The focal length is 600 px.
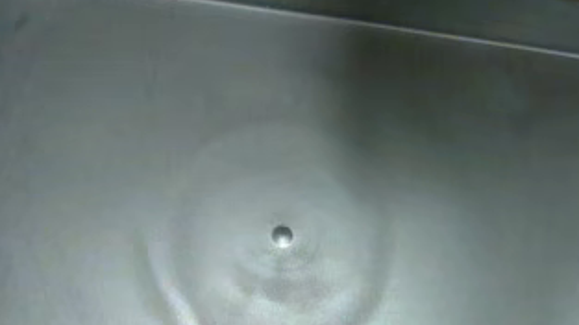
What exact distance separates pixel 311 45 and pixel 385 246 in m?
0.080

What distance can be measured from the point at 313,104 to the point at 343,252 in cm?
5.7

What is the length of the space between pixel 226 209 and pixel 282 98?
0.154 feet

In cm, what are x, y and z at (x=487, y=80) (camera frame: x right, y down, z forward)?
(7.3, -3.1, 21.6)

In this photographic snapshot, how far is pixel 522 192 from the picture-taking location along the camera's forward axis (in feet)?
0.704

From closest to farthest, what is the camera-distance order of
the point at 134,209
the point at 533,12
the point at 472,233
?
the point at 533,12, the point at 472,233, the point at 134,209

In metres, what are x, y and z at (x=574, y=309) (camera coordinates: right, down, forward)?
(0.108, 0.056, 0.212)

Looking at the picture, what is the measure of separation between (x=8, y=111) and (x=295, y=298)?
128mm

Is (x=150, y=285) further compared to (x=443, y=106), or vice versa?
(x=150, y=285)

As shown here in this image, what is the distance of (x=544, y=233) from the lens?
213 mm

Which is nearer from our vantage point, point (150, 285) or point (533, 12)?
point (533, 12)

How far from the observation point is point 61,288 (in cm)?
24.9

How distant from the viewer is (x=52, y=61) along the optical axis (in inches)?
9.67

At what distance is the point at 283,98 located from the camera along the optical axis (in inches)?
9.06

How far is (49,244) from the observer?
0.249 meters

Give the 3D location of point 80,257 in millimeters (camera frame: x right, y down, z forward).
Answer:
(-79, 37, 247)

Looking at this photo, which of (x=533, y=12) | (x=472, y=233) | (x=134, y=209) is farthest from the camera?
(x=134, y=209)

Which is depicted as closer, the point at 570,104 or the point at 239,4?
the point at 570,104

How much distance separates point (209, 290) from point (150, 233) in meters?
0.031

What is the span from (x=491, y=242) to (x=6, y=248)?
186 mm

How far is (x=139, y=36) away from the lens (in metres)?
0.239

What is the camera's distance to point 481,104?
0.710 ft

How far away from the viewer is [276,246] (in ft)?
0.763
